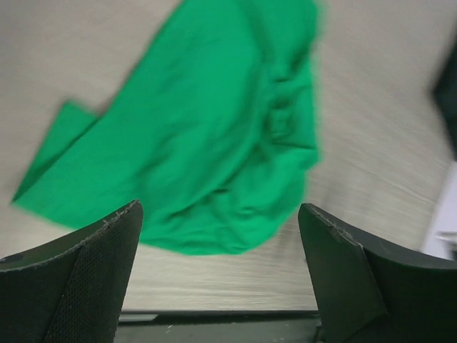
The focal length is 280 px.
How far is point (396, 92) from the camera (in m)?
0.531
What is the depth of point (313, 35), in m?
0.394
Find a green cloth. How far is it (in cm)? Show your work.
Position in the image: (205, 137)
Opposite edges: (52, 125), (314, 128)
Apparent span = √((314 - 52)² + (128 - 125)²) = 262 px
True span ≈ 30.7 cm
Distance = focal length · true span / apparent span = 280 · 30.7 / 262 = 32.8 cm
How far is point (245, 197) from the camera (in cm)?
34.5
